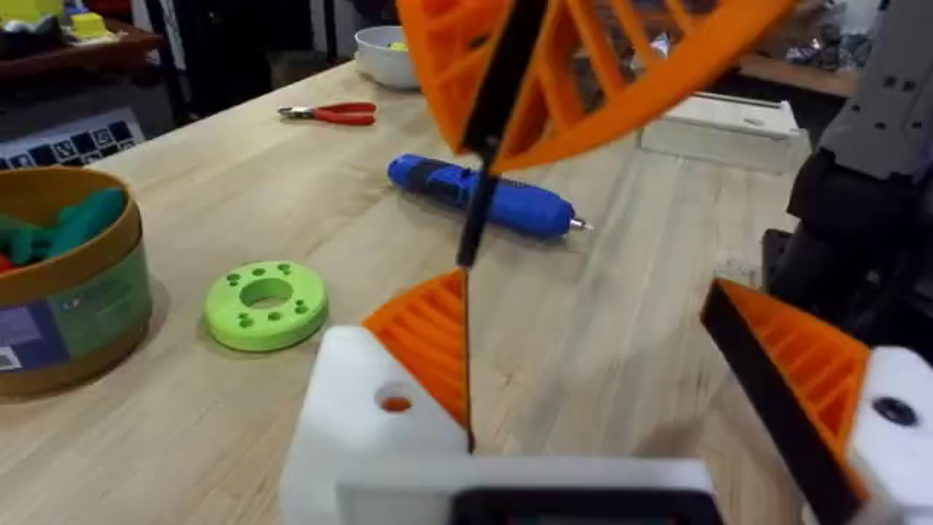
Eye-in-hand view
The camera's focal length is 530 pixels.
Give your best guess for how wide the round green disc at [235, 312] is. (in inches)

Best guess: 3.5 inches.

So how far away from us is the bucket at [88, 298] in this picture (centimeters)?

I'd say 31.8 centimeters.

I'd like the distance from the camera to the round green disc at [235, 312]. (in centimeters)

38.1 centimeters, roughly.

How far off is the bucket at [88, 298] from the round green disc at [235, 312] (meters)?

Roughly 0.089 meters in a straight line.

